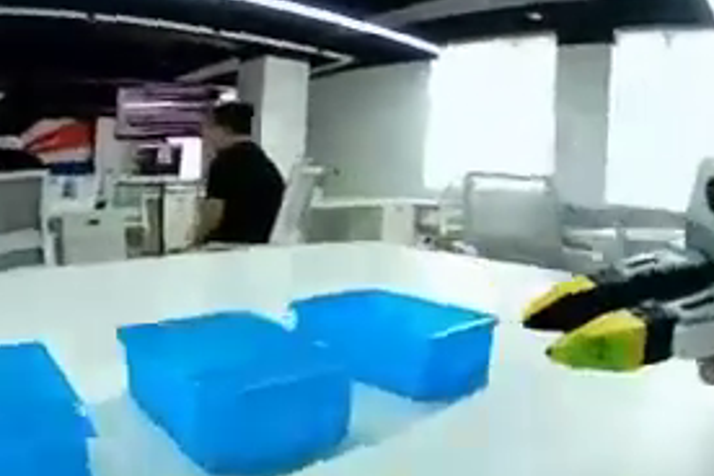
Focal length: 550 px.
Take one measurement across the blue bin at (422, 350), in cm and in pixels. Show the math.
Physical size ≈ 18.0 cm
Edge pixels: (294, 321), (486, 364)
Size in the image = √((486 − 294)² + (364 − 321)²) = 197 px
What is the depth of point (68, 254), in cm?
268.7
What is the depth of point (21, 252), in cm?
224.0
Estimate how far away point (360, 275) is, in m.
0.98
